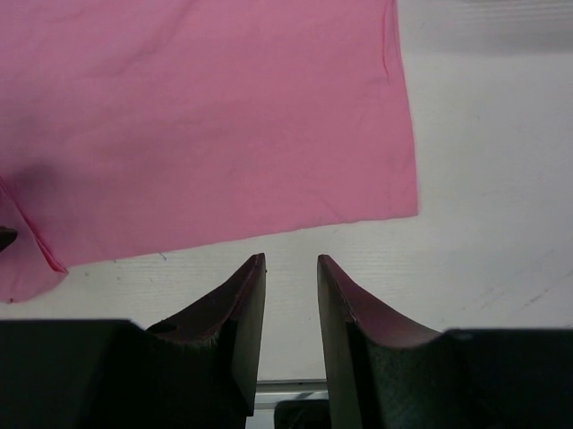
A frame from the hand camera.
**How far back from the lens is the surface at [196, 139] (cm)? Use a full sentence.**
The camera is separated from the surface at [196, 139] by 32.6 cm.

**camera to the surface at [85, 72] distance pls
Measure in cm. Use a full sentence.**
The range from the camera to the surface at [85, 72] is 32.3 cm.

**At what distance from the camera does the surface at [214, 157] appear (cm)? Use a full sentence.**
Along the camera's viewing axis, the surface at [214, 157] is 32.7 cm out.

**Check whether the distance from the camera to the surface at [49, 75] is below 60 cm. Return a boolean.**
true

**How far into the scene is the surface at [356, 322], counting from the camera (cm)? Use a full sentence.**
The surface at [356, 322] has a depth from the camera of 7.7 cm.

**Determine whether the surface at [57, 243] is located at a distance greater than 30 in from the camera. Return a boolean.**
false

